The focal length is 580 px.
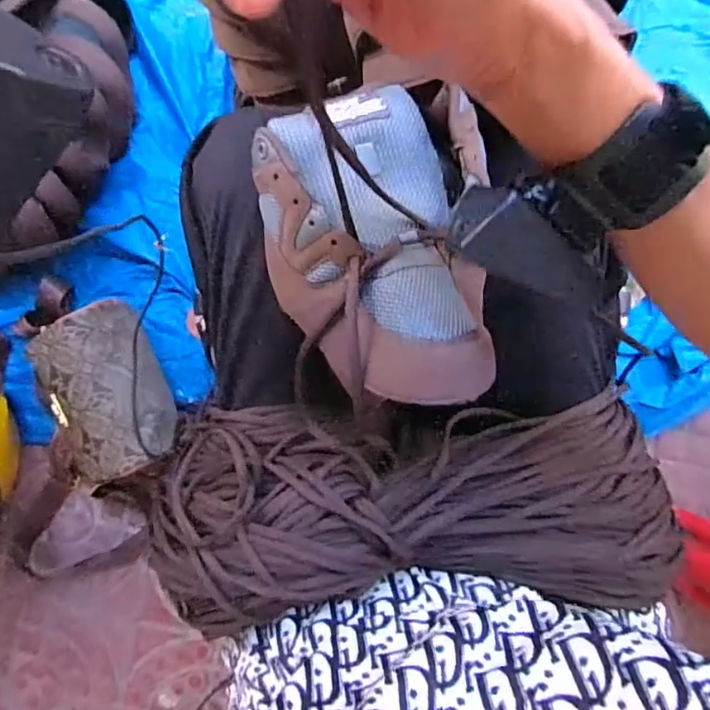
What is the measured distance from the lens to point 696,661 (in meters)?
0.24

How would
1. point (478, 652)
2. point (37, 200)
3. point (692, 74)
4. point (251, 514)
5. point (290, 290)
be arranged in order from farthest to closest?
1. point (692, 74)
2. point (37, 200)
3. point (251, 514)
4. point (290, 290)
5. point (478, 652)

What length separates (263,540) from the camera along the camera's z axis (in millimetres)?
363

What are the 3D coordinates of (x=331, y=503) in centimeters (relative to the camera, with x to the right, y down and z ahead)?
(-1.5, 9.4, 36.9)

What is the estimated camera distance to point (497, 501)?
15.18 inches

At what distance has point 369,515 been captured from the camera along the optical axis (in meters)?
0.37

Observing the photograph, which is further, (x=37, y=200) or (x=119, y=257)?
(x=119, y=257)

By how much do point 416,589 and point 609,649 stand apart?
14.4 cm

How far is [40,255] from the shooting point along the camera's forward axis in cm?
75.3

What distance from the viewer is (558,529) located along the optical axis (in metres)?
0.39

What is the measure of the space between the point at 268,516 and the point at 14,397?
0.57 metres

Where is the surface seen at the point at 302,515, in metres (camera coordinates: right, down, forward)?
(-0.033, 0.101, 0.366)

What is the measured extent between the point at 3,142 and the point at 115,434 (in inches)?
14.19

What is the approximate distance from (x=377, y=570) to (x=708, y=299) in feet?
0.78

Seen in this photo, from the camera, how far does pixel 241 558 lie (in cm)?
36.2

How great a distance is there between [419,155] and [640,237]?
0.15 meters

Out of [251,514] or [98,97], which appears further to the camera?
[98,97]

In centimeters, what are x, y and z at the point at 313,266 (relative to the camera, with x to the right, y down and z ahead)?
(-2.3, -4.8, 31.7)

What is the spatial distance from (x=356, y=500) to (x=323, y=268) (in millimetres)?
153

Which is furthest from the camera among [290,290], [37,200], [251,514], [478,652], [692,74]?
[692,74]

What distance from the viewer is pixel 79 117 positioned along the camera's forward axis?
0.70 m

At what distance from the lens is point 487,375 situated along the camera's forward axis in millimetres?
300

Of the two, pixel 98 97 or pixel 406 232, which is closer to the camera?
pixel 406 232
